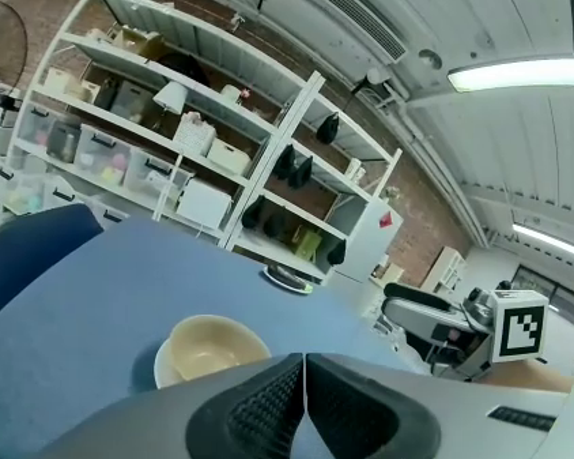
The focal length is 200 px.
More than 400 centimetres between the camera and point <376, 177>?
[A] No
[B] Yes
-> A
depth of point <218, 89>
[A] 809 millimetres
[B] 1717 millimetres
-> B
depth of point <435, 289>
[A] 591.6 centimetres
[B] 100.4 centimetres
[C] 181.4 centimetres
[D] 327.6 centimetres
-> D
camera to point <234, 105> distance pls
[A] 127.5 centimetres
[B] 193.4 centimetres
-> A
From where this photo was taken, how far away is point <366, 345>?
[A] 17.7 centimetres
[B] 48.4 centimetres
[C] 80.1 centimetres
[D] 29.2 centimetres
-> B
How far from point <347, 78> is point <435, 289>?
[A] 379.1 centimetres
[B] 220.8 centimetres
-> A
